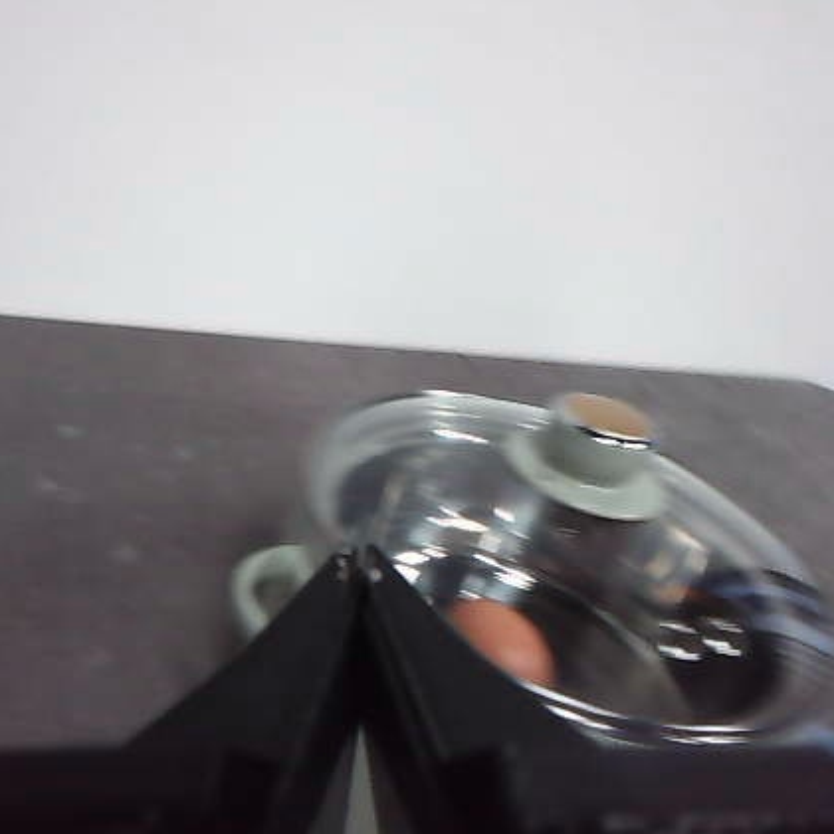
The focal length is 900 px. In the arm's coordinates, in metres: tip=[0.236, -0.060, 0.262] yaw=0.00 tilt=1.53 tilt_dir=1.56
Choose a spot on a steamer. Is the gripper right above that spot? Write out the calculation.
Steamer: pixel (274, 581)
Where the gripper would land: below the image
Gap right in the image ~ -0.001 m
Gap up in the image ~ 0.193 m
Image right, in the arm's axes = (cos(yaw), sin(yaw)) = (cos(0.00), sin(0.00)) = (1.000, 0.000)
Image up, in the arm's axes = (-sin(yaw), cos(yaw)) = (0.000, 1.000)
Move = gap right * image right + gap up * image up = -0.001 * (1.000, 0.000) + 0.193 * (0.000, 1.000) = (-0.001, 0.193) m
New position = tip + move = (0.236, -0.060) + (-0.001, 0.193) = (0.235, 0.133) m
Length of the move = sqrt((-0.001)**2 + 0.193**2) = 0.193 m
Lined up (within 0.02 m)? 0.193 >= 0.02, so no
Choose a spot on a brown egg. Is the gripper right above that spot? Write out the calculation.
Brown egg: pixel (506, 640)
Where the gripper would land: below the image
Gap right in the image ~ 0.109 m
Gap up in the image ~ 0.223 m
Image right, in the arm's axes = (cos(yaw), sin(yaw)) = (cos(0.00), sin(0.00)) = (1.000, 0.000)
Image up, in the arm's axes = (-sin(yaw), cos(yaw)) = (0.000, 1.000)
Move = gap right * image right + gap up * image up = 0.109 * (1.000, 0.000) + 0.223 * (0.000, 1.000) = (0.109, 0.223) m
New position = tip + move = (0.236, -0.060) + (0.109, 0.223) = (0.345, 0.163) m
Length of the move = sqrt(0.109**2 + 0.223**2) = 0.248 m
Lined up (within 0.02 m)? 0.248 >= 0.02, so no
